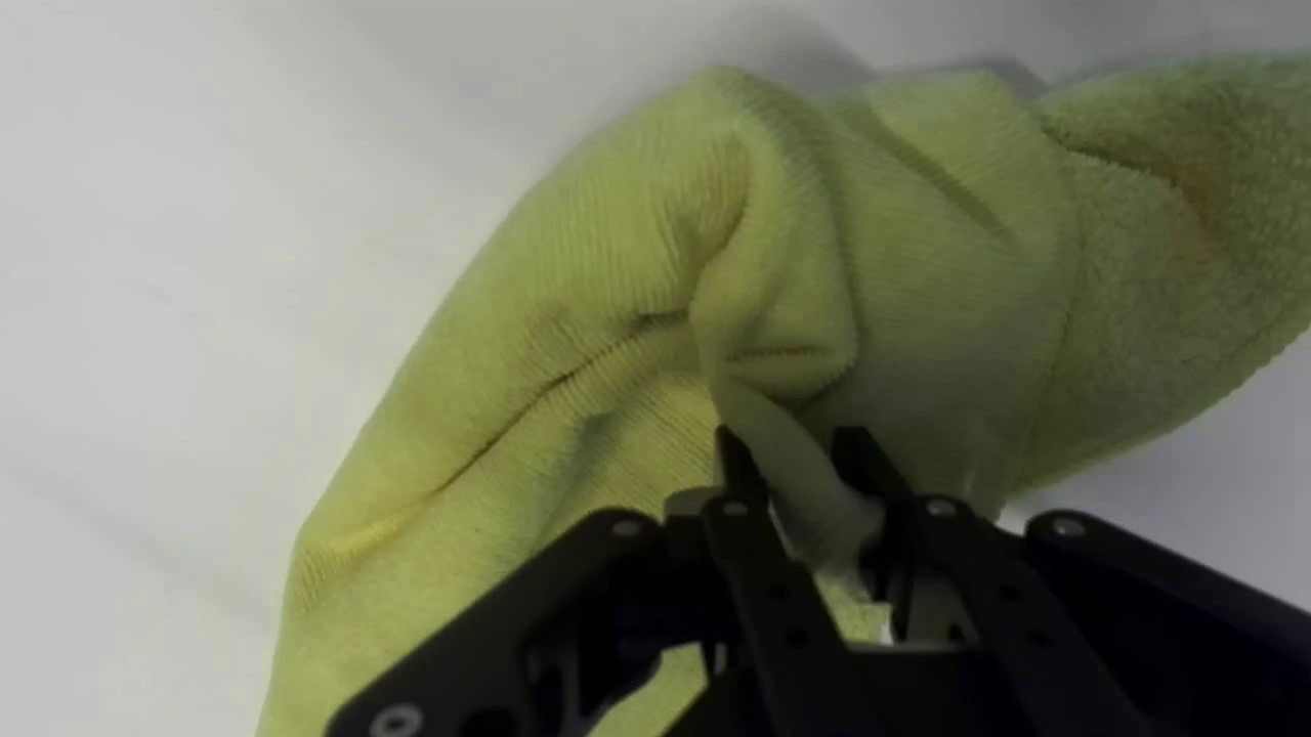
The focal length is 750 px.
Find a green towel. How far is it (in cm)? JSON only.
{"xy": [926, 259], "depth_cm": 15.1}
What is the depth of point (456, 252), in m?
0.18
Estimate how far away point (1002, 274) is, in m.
0.15
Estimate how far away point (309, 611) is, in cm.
18.4
